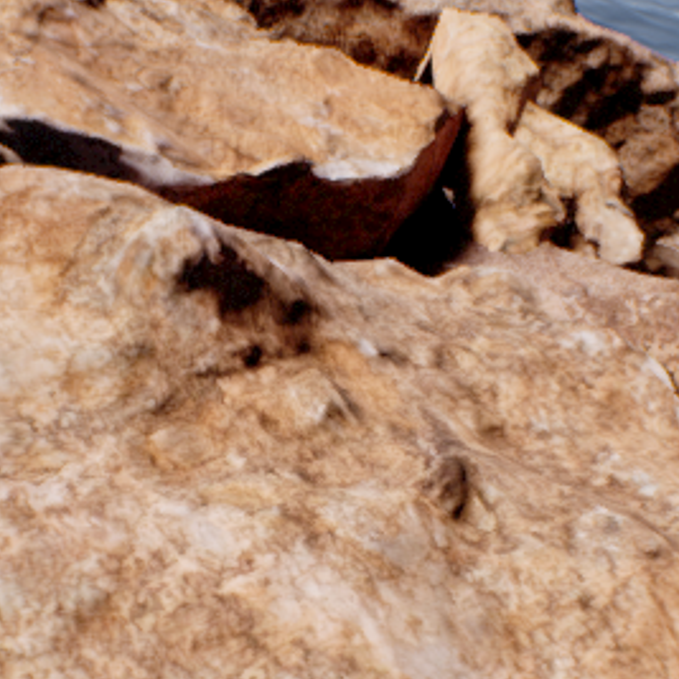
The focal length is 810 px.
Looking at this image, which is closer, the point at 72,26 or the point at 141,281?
the point at 141,281

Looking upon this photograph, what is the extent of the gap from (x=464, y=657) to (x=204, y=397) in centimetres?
903

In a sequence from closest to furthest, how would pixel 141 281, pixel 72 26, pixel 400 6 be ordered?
pixel 141 281
pixel 72 26
pixel 400 6

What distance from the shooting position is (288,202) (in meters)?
34.5

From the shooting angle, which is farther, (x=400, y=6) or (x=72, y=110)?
(x=400, y=6)

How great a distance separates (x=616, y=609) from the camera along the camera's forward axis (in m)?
16.2

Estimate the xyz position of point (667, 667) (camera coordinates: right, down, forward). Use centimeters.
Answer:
(641, 642, 1523)

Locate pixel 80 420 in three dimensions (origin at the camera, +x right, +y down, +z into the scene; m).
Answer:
(-6.04, 1.96, 18.64)

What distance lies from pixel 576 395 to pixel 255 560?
13.4 meters

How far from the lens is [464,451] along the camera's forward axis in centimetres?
2088

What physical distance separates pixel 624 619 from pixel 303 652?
6.71 metres

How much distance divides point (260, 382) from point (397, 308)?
9.11m

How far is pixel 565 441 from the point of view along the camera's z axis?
23557mm

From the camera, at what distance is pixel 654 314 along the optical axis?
35.5 metres

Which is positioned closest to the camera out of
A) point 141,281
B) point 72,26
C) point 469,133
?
point 141,281

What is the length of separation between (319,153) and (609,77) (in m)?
28.8

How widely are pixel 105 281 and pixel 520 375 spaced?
12.5 meters

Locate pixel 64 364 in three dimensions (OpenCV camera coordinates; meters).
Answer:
(-6.58, 0.70, 19.42)

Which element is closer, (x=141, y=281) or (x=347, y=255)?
(x=141, y=281)

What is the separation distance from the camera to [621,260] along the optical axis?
4510 cm

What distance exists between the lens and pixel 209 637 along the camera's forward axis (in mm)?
14013

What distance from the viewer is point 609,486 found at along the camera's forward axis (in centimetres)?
2192

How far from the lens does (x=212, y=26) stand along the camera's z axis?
46379 mm
